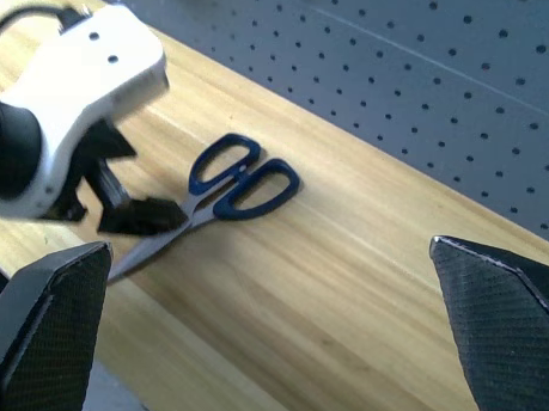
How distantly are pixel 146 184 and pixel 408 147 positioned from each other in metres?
0.24

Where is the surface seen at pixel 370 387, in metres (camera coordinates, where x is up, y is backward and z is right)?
(-0.115, -0.299, 0.060)

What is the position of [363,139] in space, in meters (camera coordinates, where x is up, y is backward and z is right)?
(0.065, -0.472, 0.085)

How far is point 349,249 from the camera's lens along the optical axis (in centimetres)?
36.5

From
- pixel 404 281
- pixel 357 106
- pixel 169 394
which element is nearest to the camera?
pixel 169 394

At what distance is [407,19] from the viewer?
0.37m

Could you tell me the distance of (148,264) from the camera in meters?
0.34

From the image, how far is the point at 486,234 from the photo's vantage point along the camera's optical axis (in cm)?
39.0

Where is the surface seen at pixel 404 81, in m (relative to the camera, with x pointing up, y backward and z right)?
(0.104, -0.411, 0.109)

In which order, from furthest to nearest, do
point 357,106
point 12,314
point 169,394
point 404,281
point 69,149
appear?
point 357,106 → point 404,281 → point 169,394 → point 69,149 → point 12,314

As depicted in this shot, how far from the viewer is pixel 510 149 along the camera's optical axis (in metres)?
0.40

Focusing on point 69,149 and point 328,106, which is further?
point 328,106

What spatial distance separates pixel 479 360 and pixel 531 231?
1.251ft

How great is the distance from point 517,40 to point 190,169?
0.26 meters

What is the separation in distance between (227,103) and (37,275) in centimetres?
39.6

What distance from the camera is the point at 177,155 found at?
0.41 m

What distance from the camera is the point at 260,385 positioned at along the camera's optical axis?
0.29 meters

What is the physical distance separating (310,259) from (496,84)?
190 millimetres

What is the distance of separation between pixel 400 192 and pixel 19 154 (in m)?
0.29

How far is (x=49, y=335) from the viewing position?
0.07 m

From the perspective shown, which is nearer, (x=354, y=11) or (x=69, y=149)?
(x=69, y=149)

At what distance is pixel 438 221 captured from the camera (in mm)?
386

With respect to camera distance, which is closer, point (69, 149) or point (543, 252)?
point (69, 149)
